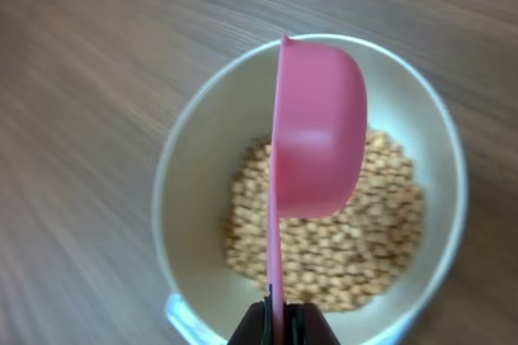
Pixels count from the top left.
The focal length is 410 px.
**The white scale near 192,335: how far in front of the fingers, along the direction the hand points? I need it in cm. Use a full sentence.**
Counting only the direction the gripper points, the white scale near 192,335 is ahead of the jaw tips by 15.9 cm.

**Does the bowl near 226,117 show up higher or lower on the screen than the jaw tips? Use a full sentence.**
The bowl near 226,117 is higher in the image.

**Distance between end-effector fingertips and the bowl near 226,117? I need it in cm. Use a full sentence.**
The separation between the fingertips and the bowl near 226,117 measures 18.2 cm.

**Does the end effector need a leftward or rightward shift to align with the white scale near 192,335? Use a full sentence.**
The white scale near 192,335 lies to the gripper's left.

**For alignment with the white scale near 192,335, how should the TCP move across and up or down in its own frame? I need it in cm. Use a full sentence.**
The in-plane displacement from the gripper axis to the white scale near 192,335 amounts to 7.1 cm to the left and 17.1 cm down.

